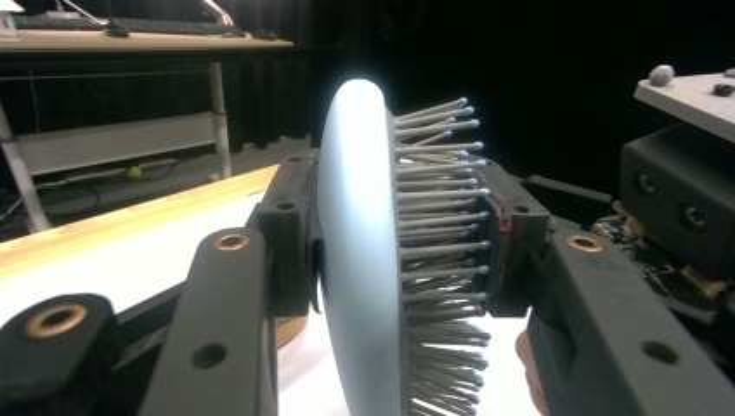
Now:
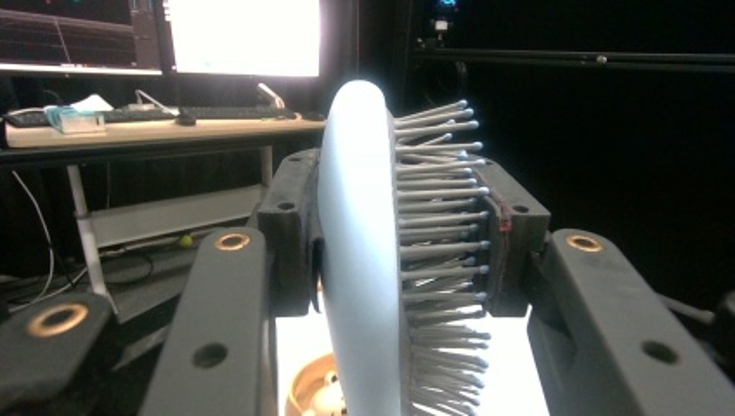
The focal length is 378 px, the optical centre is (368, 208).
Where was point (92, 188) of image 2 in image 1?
[16, 107]
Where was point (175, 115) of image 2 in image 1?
[105, 25]
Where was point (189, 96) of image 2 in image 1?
[121, 6]
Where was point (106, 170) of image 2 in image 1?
[30, 88]
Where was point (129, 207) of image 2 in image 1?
[63, 131]
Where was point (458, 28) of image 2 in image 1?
out of view
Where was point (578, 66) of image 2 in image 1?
out of view
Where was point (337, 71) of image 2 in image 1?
out of view
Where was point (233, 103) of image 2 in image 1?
[174, 18]
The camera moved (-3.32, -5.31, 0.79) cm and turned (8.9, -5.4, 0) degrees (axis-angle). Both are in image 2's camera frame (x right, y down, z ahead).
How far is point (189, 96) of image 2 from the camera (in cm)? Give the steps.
In image 1: (121, 6)
Lens distortion: small
Without the rotation = (121, 6) rotated by (-8.9, 5.4, 0) degrees = (183, 84)
Parallax in y = 84 − 96 = -12 px
Pixels from centre = 84 − 208 = -124 px
Depth = (focal length × move down − pixels from centre × move ahead) ÷ parallax = (378 × (-5.31) − (-124) × 0.79) ÷ (-12) = (-2007.18 − (-97.96)) ÷ (-12) = -1909.22 ÷ (-12) = 159.1 cm
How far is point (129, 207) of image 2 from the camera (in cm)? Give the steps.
In image 1: (63, 131)
Lens distortion: small
Without the rotation = (63, 131) rotated by (-8.9, 5.4, 0) degrees = (123, 194)
Parallax in y = 194 − 207 = -13 px
Pixels from centre = 194 − 208 = -14 px
Depth = (focal length × move down − pixels from centre × move ahead) ÷ parallax = (378 × (-5.31) − (-14) × 0.79) ÷ (-13) = (-2007.18 − (-11.06)) ÷ (-13) = -1996.12 ÷ (-13) = 153.5 cm
